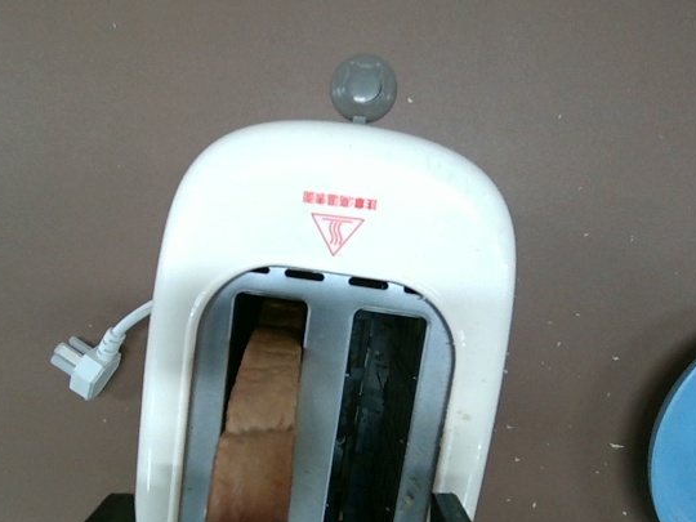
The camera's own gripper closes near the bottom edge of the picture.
Moving forward 7 cm along where it's aimed, does the hand stay short of the blue plate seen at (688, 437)? Return a boolean. -> true
Right or left: which way to slide the gripper toward the blue plate? -> right
